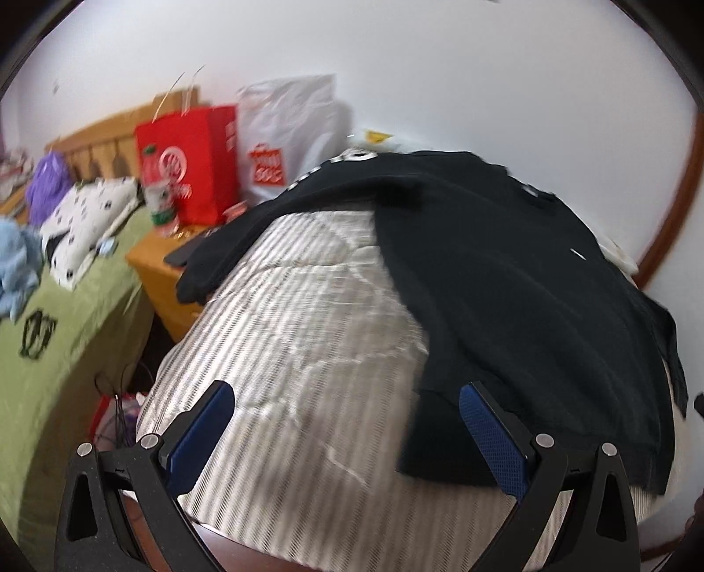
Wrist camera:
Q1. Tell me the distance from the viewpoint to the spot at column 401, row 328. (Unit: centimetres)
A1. 22.1 cm

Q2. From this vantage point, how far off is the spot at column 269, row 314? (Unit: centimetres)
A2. 21.0 cm

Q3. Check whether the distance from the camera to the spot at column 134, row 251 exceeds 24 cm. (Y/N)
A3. Y

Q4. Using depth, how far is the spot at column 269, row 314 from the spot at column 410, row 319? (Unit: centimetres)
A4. 11.8 cm

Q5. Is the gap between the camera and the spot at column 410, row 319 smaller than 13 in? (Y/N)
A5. Y

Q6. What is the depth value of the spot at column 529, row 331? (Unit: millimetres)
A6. 220 mm

